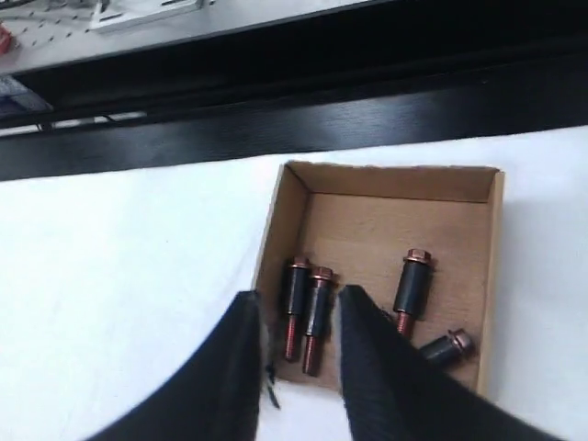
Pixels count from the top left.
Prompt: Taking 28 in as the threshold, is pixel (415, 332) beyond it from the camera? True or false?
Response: False

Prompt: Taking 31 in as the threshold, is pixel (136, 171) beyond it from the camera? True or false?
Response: False

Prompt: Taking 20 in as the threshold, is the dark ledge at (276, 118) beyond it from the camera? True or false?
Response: False

